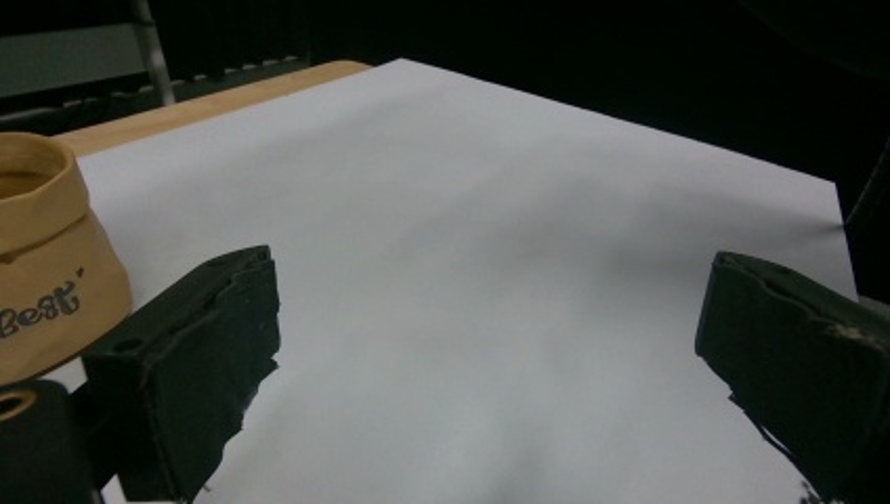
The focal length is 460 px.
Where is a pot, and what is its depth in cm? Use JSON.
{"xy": [40, 261], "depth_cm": 16.9}
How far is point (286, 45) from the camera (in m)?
2.456
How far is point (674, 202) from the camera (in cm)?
36.5
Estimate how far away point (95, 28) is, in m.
1.408
